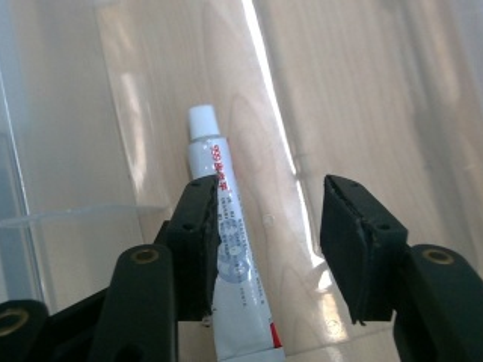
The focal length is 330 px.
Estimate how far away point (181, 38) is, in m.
0.187
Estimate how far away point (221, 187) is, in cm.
15.1
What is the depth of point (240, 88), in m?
0.186
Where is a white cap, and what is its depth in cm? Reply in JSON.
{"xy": [203, 124], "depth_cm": 16.9}
